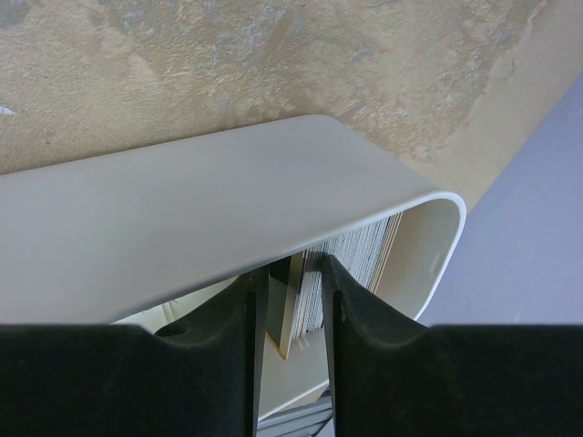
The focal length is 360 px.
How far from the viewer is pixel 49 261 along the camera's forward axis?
3.51 inches

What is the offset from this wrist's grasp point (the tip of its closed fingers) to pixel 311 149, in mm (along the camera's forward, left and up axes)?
(-10, -7, 44)

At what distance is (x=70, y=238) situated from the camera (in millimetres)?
96

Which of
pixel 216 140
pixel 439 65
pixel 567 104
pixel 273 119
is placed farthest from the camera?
pixel 567 104

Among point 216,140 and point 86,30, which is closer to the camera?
point 86,30

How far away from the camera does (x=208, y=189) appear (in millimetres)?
116

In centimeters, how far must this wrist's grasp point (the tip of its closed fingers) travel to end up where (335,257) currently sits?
1.7

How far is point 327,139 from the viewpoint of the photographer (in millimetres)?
147

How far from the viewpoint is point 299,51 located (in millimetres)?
150

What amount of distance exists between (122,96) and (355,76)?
4.16 inches

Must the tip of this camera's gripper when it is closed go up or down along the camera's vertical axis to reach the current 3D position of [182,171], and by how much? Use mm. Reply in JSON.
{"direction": "up", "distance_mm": 34}

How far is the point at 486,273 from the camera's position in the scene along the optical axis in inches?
13.43

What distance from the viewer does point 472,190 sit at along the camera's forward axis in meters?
0.311

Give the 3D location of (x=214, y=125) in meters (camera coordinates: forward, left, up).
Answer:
(0.150, 0.035, 0.041)

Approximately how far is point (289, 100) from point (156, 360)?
0.142 meters

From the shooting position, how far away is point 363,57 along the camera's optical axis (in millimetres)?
169

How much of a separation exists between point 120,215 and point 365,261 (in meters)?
0.102

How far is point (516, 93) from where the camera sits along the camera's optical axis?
0.256 metres

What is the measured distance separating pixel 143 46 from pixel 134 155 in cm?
3.7

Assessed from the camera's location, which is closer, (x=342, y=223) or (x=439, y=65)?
(x=342, y=223)

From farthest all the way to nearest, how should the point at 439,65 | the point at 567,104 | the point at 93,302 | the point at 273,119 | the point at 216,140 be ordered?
the point at 567,104, the point at 439,65, the point at 273,119, the point at 216,140, the point at 93,302

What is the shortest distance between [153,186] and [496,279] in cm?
32.8

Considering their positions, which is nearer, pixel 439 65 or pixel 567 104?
pixel 439 65

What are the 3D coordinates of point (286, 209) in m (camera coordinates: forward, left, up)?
(0.111, 0.003, 0.004)

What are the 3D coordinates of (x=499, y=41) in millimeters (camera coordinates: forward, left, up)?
(212, -122, 109)

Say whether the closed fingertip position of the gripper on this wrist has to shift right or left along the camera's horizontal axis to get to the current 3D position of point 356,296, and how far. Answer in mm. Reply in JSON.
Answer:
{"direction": "right", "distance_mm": 17}

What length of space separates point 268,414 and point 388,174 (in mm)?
120
